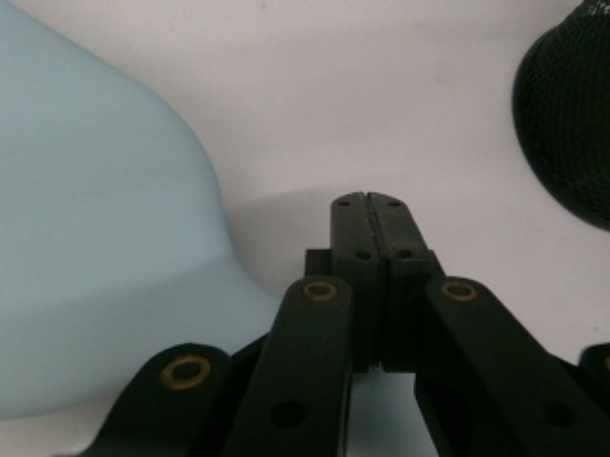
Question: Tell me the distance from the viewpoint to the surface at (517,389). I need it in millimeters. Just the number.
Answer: 49

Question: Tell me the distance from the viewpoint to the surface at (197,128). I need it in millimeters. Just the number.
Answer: 126

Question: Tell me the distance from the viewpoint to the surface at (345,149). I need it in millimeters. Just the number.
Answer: 130

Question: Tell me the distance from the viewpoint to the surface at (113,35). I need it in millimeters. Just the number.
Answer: 129

